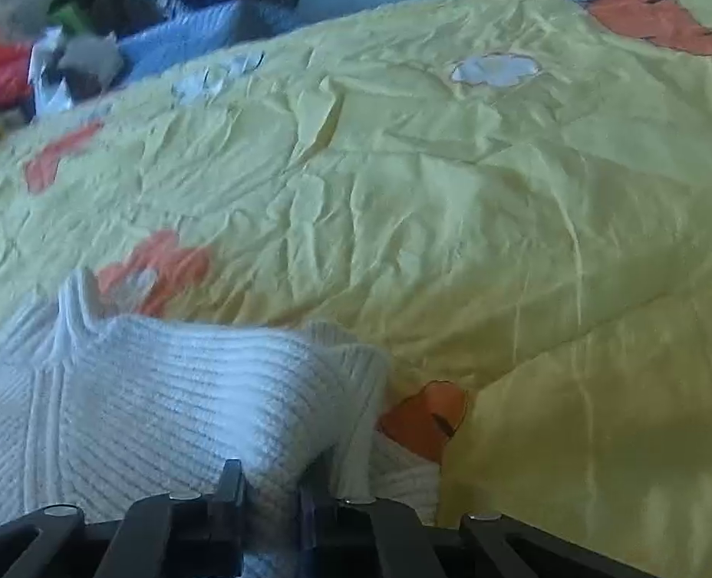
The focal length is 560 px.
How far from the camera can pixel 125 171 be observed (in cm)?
45.2

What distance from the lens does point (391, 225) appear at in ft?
0.933

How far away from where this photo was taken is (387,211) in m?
0.293

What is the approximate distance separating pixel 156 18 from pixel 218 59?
1.257 m

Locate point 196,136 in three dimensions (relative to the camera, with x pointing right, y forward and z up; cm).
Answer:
(-12.5, 44.0, 12.5)

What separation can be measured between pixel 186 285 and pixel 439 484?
0.190m

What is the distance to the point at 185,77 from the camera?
0.591 meters

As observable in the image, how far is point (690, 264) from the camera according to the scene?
20.9cm

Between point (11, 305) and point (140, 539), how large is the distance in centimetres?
36.8

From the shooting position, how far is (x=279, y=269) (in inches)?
11.40

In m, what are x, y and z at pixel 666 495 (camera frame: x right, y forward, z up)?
(0.099, 0.151, -0.060)

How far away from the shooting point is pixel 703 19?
1.177ft

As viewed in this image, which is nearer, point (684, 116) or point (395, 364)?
point (395, 364)

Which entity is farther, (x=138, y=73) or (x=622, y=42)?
(x=138, y=73)

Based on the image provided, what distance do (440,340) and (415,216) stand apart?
0.268 ft

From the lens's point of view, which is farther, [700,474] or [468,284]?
[468,284]

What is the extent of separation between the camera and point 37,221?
1.483 ft
